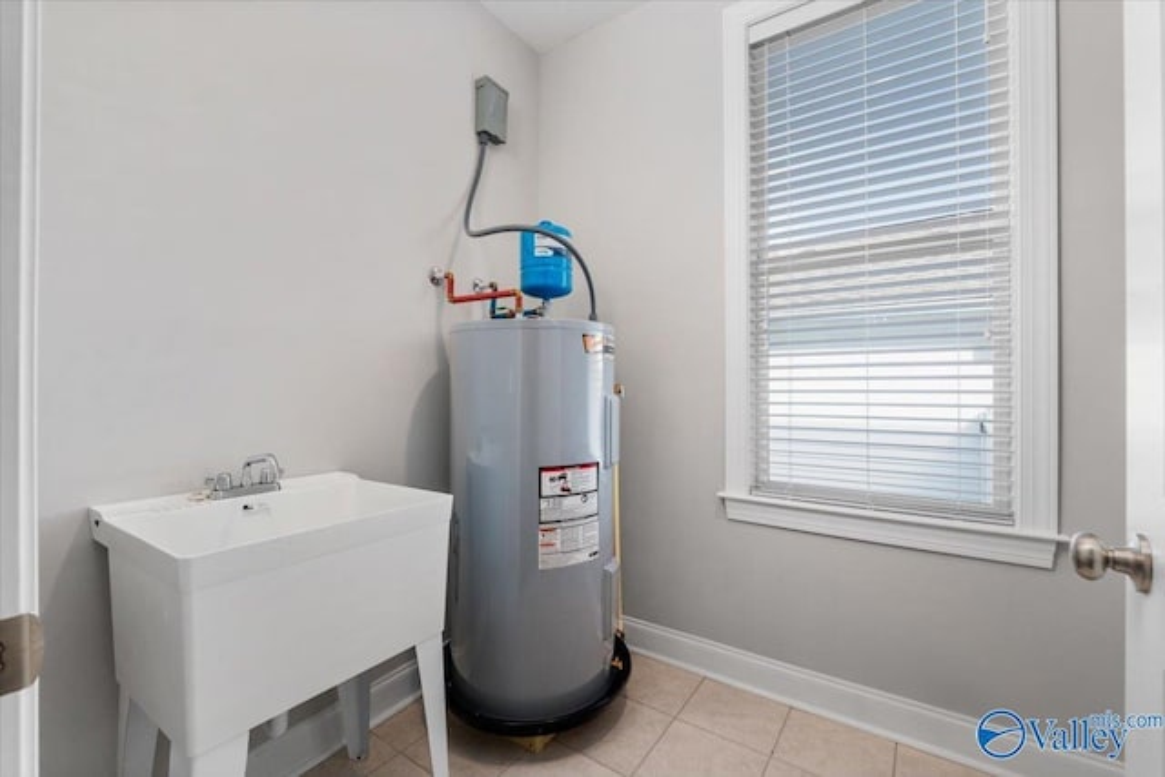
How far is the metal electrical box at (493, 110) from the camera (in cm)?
185.7
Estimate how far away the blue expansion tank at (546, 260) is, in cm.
157.9
